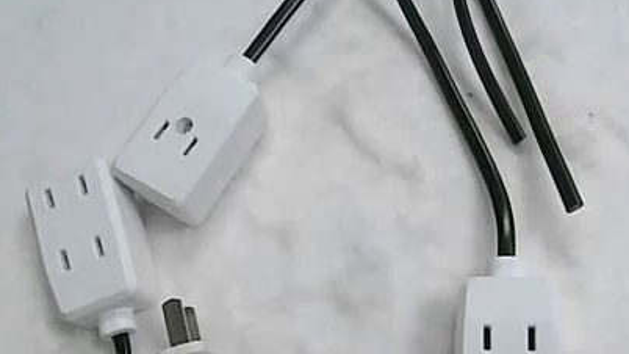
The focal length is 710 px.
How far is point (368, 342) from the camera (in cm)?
19.8
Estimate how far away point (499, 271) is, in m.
0.193
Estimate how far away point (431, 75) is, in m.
0.210
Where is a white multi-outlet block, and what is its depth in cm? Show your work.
Position in the image: (86, 218)
Endpoints: (72, 170), (117, 333)
Apparent size = sqrt((117 - 72)^2 + (333 - 170)^2) = 169 px
True size: about 4.8 cm
Depth = focal length * true size / apparent size = 710 * 4.8 / 169 = 20.2 cm
